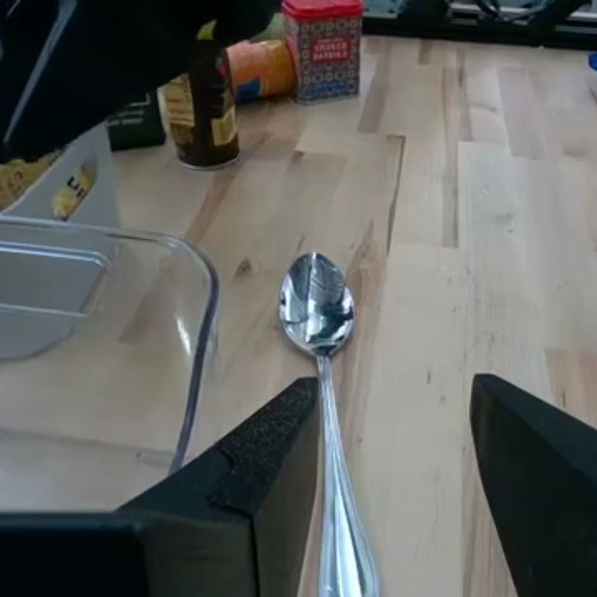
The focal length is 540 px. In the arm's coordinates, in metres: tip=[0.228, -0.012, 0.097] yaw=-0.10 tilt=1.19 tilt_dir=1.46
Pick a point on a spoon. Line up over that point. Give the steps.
Spoon: pixel (319, 307)
Where the gripper would land: below the image
Error right in the image ≈ -0.021 m
Error up in the image ≈ 0.134 m
Image right, in the arm's axes = (cos(yaw), sin(yaw)) = (cos(-0.10), sin(-0.10)) = (0.995, -0.100)
Image up, in the arm's axes = (-sin(yaw), cos(yaw)) = (0.100, 0.995)
Move = error right · image right + error up · image up = -0.021 · (0.995, -0.100) + 0.134 · (0.100, 0.995) = (-0.007, 0.135) m
Goal = tip + move = (0.228, -0.012) + (-0.007, 0.135) = (0.221, 0.123) m
Length of the move = √((-0.007)² + 0.135²) = 0.135 m
Lined up already (within 0.02 m)? 0.135 ≥ 0.02, so no
